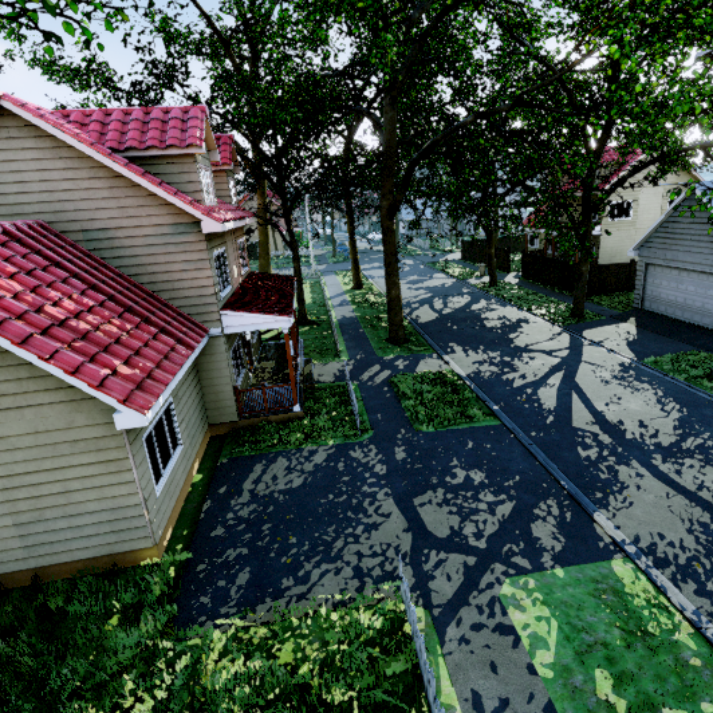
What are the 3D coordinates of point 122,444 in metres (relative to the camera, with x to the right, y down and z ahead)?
(-4.21, 1.56, 8.19)

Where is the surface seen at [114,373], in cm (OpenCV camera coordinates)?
(-436, 27, 812)

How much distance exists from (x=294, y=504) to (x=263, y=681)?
3.85m

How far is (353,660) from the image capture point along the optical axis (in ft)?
21.3

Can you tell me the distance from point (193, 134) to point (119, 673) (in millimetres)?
11595

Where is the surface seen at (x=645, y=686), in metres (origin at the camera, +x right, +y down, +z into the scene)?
(4.06, 4.60, 6.04)

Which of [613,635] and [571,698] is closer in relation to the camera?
[571,698]

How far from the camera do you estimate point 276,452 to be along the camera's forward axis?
12.4 m

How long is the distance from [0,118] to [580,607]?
52.6 ft

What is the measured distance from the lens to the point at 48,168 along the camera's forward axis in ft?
35.7

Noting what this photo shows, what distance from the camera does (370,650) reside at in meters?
6.71

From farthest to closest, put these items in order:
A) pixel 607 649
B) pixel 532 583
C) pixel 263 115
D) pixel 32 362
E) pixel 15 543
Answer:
pixel 263 115 → pixel 15 543 → pixel 532 583 → pixel 32 362 → pixel 607 649

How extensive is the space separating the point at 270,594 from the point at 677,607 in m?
6.93

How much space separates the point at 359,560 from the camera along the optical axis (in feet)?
28.1

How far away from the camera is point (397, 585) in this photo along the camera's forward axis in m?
7.99

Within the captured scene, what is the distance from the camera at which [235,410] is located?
13.6 meters

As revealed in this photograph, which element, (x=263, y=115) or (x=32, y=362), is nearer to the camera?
(x=32, y=362)

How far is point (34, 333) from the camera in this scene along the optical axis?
7432mm

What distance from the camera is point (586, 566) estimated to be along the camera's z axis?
7992 mm

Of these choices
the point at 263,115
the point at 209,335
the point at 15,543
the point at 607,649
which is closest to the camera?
the point at 607,649

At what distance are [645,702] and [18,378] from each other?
10657mm

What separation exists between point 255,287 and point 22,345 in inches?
380

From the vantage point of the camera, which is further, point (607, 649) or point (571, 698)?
point (607, 649)
